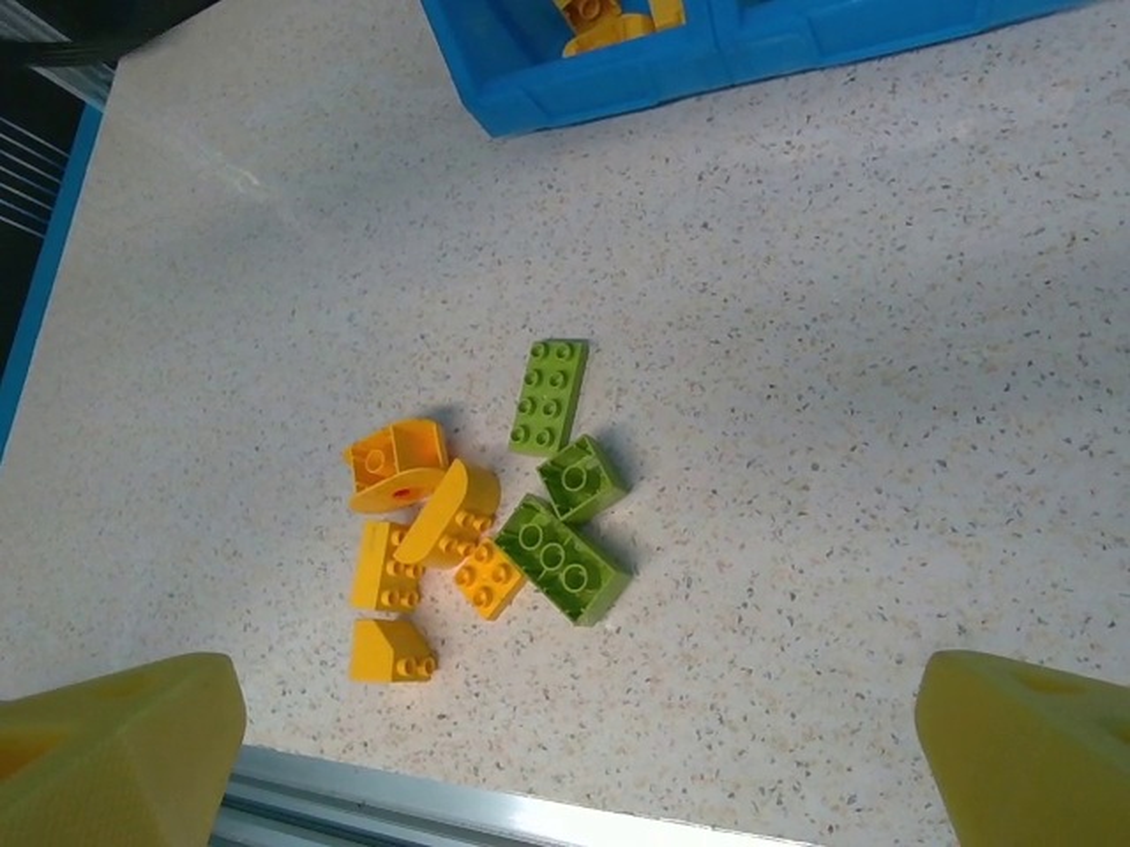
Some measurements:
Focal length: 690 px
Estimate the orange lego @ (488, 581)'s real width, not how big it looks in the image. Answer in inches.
1.1
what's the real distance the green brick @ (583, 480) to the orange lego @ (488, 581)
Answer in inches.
2.9
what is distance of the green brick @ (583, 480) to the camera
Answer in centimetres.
34.7
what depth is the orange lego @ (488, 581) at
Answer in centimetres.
35.9
